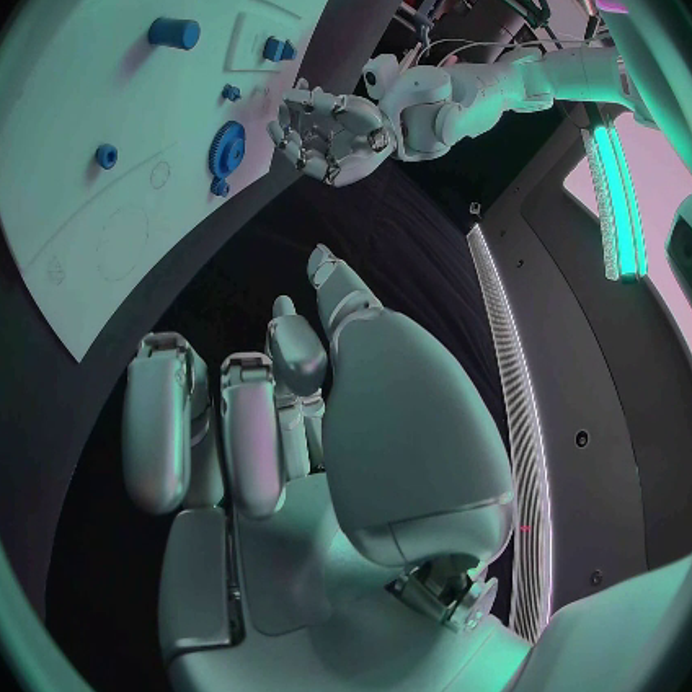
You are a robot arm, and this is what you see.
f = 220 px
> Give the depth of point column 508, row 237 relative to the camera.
197 cm.
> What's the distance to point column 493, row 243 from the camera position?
217 cm.
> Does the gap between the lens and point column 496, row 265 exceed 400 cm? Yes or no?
No.
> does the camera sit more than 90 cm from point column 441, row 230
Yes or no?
Yes.
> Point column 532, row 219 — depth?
166 cm.
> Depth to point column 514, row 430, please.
120 cm.
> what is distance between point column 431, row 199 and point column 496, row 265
102 cm.
